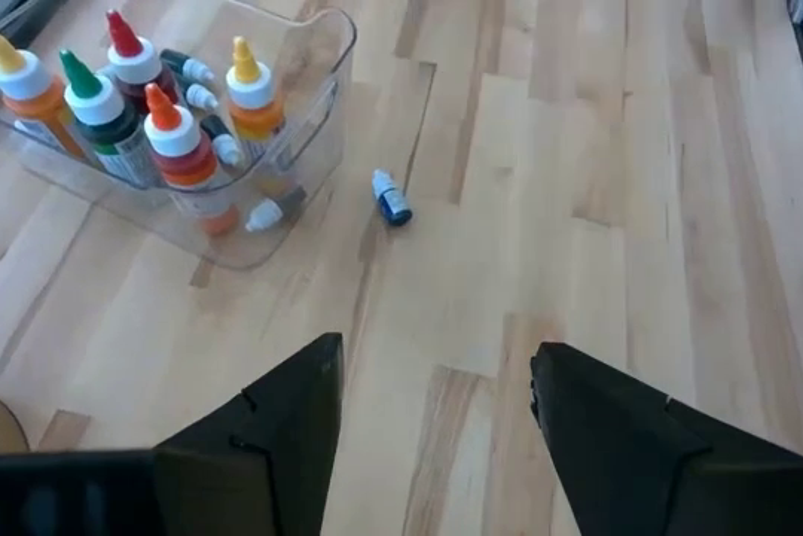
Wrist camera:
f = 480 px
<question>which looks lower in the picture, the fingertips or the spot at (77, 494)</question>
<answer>In the picture, the spot at (77, 494) appears lower than the fingertips.</answer>
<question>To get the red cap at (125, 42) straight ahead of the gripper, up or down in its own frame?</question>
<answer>It's up.</answer>
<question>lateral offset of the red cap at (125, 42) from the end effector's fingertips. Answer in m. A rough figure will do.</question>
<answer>My estimate is 0.18 m to the left.</answer>
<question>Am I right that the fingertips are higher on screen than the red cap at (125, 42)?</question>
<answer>No.</answer>
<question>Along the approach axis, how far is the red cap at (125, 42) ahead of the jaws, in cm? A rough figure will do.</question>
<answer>The red cap at (125, 42) is 23 cm ahead.</answer>
